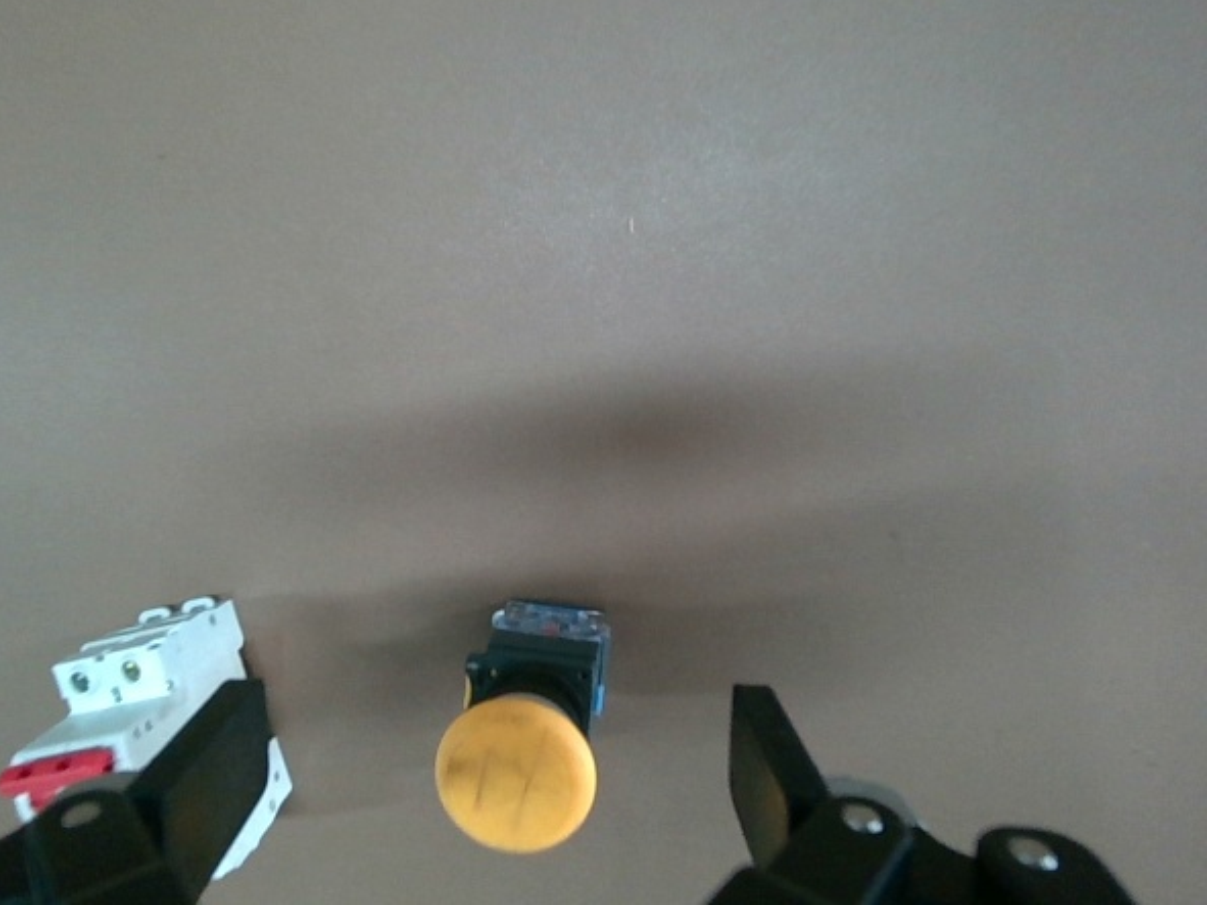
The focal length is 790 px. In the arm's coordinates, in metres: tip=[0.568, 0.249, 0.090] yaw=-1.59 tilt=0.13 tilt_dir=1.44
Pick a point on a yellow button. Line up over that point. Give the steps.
Yellow button: at (515, 779)
Where the gripper would land: (560, 571)
Gap right in the picture ≈ -0.002 m
Gap up in the picture ≈ -0.028 m
Picture right, in the arm's axes = (cos(yaw), sin(yaw)) = (cos(-1.59), sin(-1.59)) = (-0.019, -1.000)
Picture up, in the arm's axes = (-sin(yaw), cos(yaw)) = (1.000, -0.019)
Move = gap right × picture right + gap up × picture up = -0.002 × (-0.019, -1.000) + (-0.028) × (1.000, -0.019) = (-0.028, 0.003) m
New position = tip + move = (0.568, 0.249) + (-0.028, 0.003) = (0.540, 0.252) m
Length of the move = √((-0.028)² + 0.003²) = 0.028 m
Lined up before moving (within 0.02 m)? 0.028 ≥ 0.02, so no
